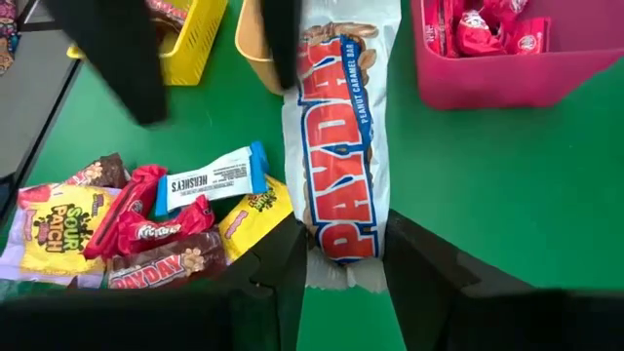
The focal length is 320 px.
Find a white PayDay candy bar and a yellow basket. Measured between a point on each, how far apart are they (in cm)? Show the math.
White PayDay candy bar: pixel (334, 105), depth ≈ 9.3 cm
Yellow basket: pixel (182, 61), depth ≈ 28.1 cm
Difference in the image plane ≈ 14.5 cm
Depth difference = 28.1 - 9.3 = 18.8 cm
Distance = √(difference in the image plane² + depth difference²) = √(14.5² + 18.8²) = 23.7 cm
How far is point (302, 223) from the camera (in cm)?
9.3
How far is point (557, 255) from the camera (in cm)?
20.8
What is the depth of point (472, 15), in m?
0.26
